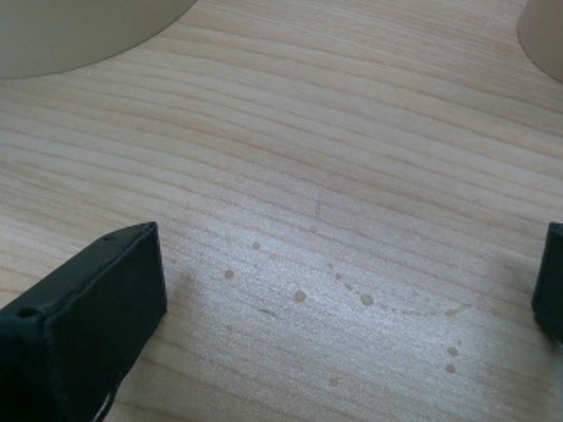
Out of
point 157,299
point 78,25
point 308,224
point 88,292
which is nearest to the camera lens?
point 88,292

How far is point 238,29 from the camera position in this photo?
0.473 ft

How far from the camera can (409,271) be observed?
0.098m

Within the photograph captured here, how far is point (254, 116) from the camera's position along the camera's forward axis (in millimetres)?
125

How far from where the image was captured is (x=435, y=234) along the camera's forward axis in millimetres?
102

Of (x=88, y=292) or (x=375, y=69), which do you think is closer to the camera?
(x=88, y=292)

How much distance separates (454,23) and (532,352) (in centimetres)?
11.7

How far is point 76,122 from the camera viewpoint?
12.9 cm

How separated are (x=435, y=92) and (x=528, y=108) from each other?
0.100 ft

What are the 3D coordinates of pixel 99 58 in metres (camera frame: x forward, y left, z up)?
(0.140, 0.064, 0.054)

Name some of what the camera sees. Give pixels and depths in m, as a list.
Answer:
- bowl [57,34]: 0.129 m

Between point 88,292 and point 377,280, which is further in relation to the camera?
point 377,280

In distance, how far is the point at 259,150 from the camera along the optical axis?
11.8cm

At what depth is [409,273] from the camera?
0.097 m

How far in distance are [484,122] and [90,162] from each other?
0.124m

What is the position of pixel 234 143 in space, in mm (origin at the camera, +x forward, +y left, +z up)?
(120, 14, 21)

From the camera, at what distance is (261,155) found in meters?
0.118

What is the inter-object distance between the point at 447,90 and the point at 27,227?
0.443 ft
